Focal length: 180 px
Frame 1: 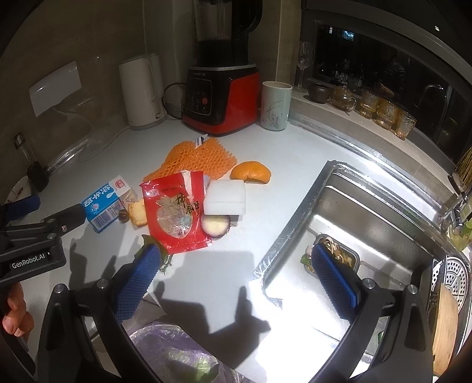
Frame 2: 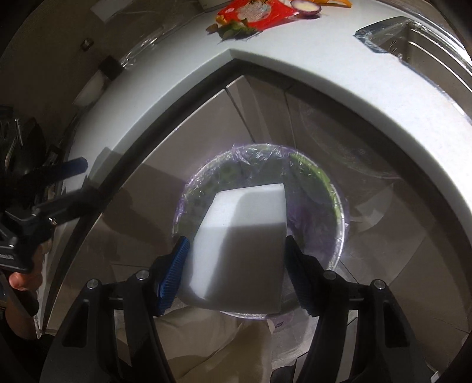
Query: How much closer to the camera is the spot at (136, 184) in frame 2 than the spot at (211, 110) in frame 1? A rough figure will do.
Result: 179 millimetres
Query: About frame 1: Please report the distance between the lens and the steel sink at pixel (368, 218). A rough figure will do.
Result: around 418 millimetres
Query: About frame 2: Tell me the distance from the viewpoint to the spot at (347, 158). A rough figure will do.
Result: around 182 millimetres
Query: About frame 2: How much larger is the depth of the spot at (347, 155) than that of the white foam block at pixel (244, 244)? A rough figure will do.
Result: around 69 millimetres
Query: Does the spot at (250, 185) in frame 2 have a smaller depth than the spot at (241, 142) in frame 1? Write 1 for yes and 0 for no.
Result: 1
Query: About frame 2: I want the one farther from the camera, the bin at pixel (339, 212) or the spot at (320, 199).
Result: the spot at (320, 199)
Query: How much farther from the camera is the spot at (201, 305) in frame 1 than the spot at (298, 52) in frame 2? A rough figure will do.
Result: 79 millimetres
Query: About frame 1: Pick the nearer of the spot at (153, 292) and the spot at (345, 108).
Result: the spot at (153, 292)
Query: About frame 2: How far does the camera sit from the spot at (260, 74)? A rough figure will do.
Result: around 197 millimetres
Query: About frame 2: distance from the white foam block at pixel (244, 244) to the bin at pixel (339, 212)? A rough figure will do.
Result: around 166 millimetres
